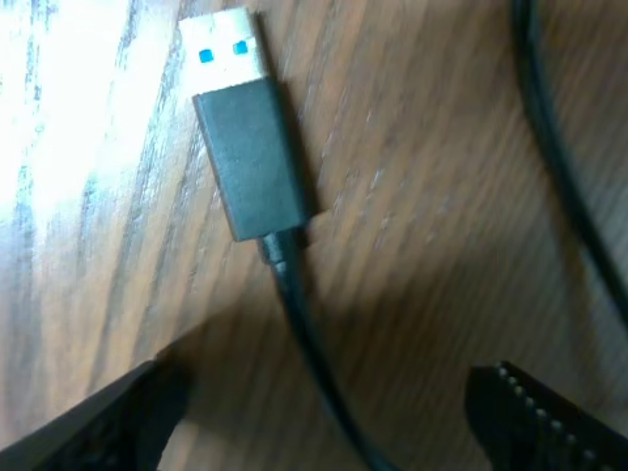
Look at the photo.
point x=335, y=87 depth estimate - 8 centimeters
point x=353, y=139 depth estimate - 8 centimeters
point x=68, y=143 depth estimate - 8 centimeters
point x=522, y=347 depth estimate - 11 centimeters
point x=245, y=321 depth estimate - 10 centimeters
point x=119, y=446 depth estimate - 8 centimeters
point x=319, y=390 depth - 10 centimeters
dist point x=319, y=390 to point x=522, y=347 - 5 centimeters
